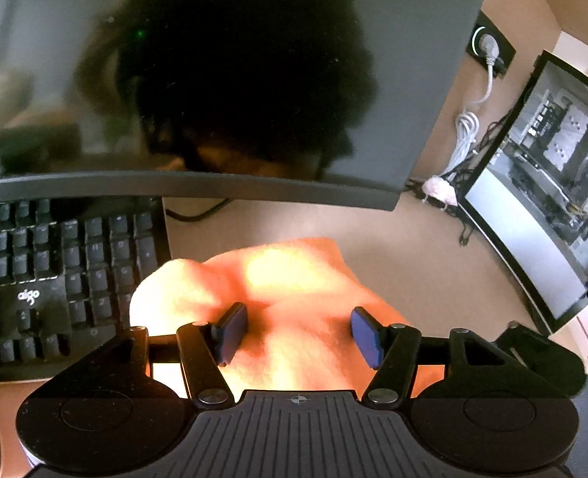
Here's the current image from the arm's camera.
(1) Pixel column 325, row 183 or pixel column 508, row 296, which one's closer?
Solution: Pixel column 325, row 183
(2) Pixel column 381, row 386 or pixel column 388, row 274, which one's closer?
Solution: Pixel column 381, row 386
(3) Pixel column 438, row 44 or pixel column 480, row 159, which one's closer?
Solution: Pixel column 438, row 44
